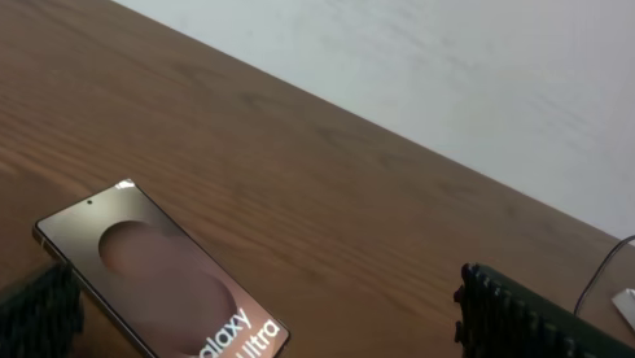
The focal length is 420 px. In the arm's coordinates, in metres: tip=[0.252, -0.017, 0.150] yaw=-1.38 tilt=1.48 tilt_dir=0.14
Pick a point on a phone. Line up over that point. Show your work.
Phone: pixel (185, 313)
Where the gripper would land: below the image
Error right in the image ≈ 0.018 m
Error up in the image ≈ 0.095 m
Image right, in the arm's axes = (cos(yaw), sin(yaw)) = (cos(-1.38), sin(-1.38)) = (0.190, -0.982)
Image up, in the arm's axes = (-sin(yaw), cos(yaw)) = (0.982, 0.190)
Move = error right × image right + error up × image up = 0.018 × (0.190, -0.982) + 0.095 × (0.982, 0.190) = (0.097, 0.000) m
New position = tip + move = (0.252, -0.017) + (0.097, 0.000) = (0.349, -0.017) m
Length of the move = √(0.097² + 0.000²) = 0.097 m
Lined up before moving (within 0.02 m)? 0.097 ≥ 0.02, so no
